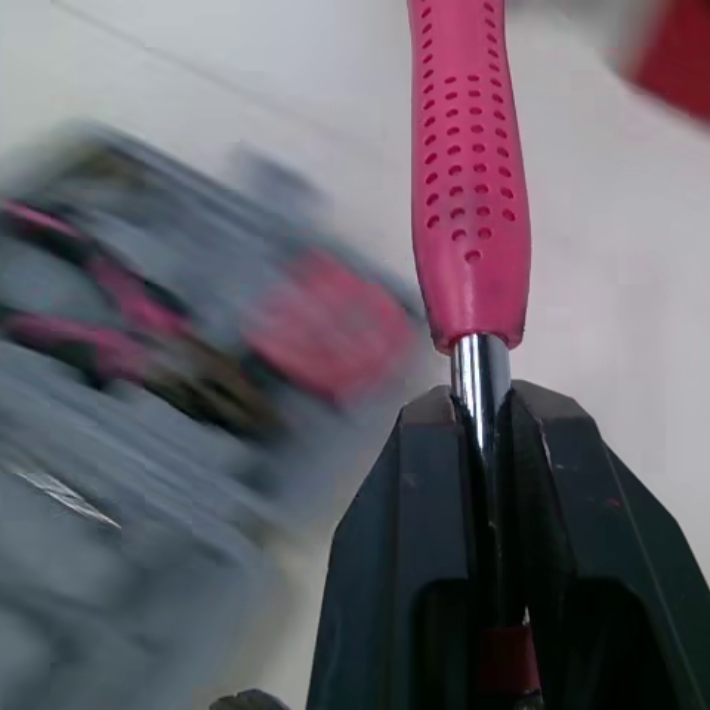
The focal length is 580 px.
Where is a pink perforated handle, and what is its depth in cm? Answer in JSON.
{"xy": [469, 193], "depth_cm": 10.9}
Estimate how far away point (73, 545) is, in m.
0.174
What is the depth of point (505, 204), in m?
0.109
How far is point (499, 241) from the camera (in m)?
0.106
